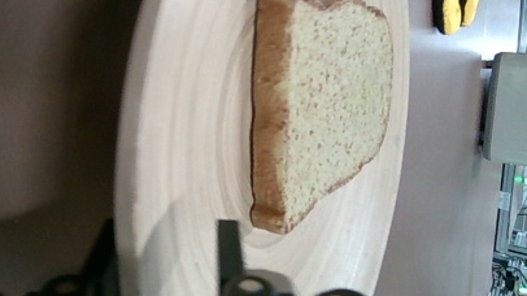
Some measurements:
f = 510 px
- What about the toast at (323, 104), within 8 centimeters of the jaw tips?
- no
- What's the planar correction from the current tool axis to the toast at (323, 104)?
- right 7.3 centimeters, then up 4.0 centimeters
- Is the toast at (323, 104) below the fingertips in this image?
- no
